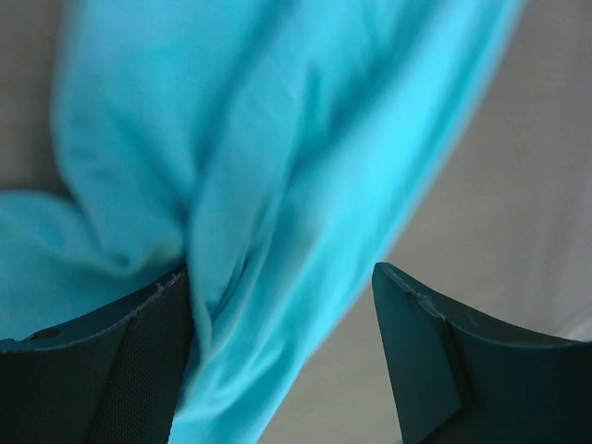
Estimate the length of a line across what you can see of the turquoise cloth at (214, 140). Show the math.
Real size ≈ 17.4 cm
Endpoints: (62, 48), (388, 247)
Size in pixels = sqrt((388 - 62)^2 + (247 - 48)^2) = 382 px
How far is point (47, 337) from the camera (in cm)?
7.3
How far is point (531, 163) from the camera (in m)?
0.295
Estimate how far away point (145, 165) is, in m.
0.127
